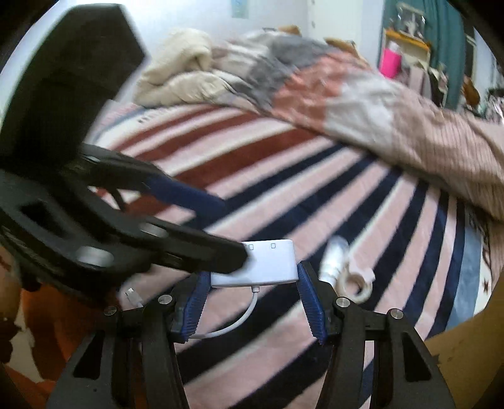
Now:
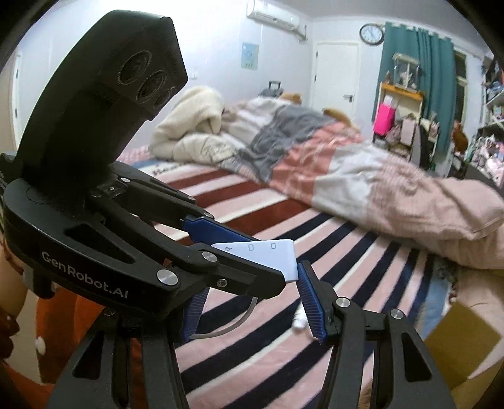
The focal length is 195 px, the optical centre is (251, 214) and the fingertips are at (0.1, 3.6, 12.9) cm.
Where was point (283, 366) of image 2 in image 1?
[309, 347]
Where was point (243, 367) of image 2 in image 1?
[250, 352]
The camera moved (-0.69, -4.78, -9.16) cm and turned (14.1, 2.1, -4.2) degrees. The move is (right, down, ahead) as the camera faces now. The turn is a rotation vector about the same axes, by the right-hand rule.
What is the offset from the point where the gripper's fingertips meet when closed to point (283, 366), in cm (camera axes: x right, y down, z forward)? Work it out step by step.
Match in image 1: (309, 347)
Lens distortion: too large to triangulate
Depth ≈ 20.5 cm
Right of the camera ≈ 4.5 cm
Down from the camera ≈ 21.0 cm
Offset = (right, down, depth) - fingertips = (4.5, 21.0, 20.5) - (0.1, 3.6, 12.9) = (4.4, 17.4, 7.6) cm
Between the fingers? no
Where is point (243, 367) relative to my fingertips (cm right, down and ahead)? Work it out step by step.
Match in image 1: (250, 352)
Lens distortion: too large to triangulate
Depth ≈ 20.4 cm
Right of the camera ≈ -1.0 cm
Down from the camera ≈ 20.8 cm
Offset = (right, down, depth) - fingertips = (-1.0, 20.8, 20.4) - (0.1, 3.6, 12.9) = (-1.1, 17.2, 7.5) cm
Between the fingers? no
